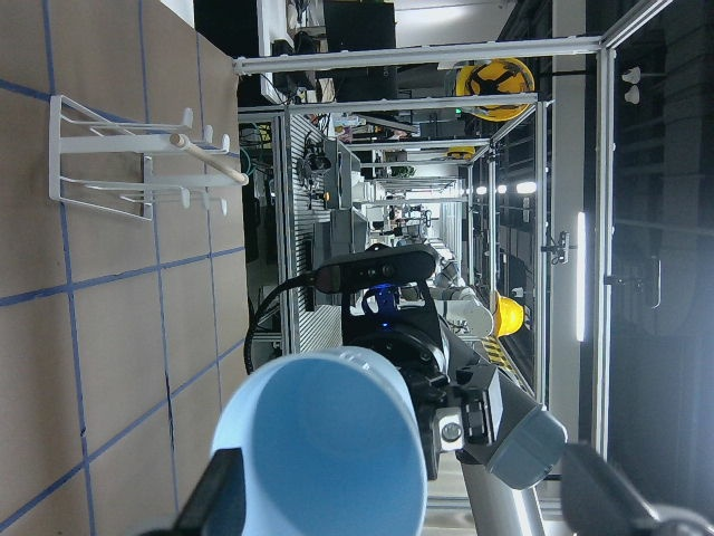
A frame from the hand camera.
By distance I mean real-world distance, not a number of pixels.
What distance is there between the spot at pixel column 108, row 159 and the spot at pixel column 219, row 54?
Around 57.3cm.
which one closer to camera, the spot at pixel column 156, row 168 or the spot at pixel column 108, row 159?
Looks like the spot at pixel column 108, row 159.
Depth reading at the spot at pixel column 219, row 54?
Looks like 122.3cm.
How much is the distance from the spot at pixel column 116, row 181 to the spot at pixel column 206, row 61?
Around 49.3cm, point to point.
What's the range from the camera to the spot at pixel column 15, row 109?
Roughly 58.5cm from the viewpoint.
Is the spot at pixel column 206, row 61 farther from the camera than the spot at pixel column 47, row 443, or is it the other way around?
I think the spot at pixel column 206, row 61.
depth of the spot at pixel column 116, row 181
Its depth is about 78.6cm.
